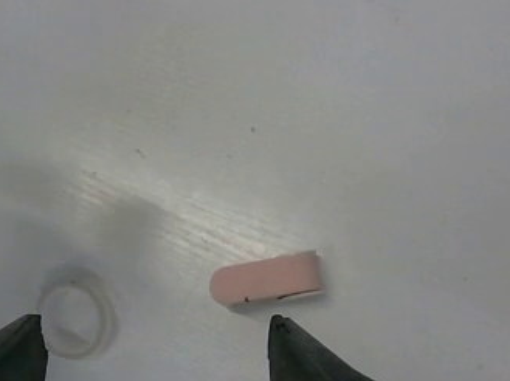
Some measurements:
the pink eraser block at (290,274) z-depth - 34.8 centimetres
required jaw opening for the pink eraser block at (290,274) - 2.2 centimetres
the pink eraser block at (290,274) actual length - 6.3 centimetres
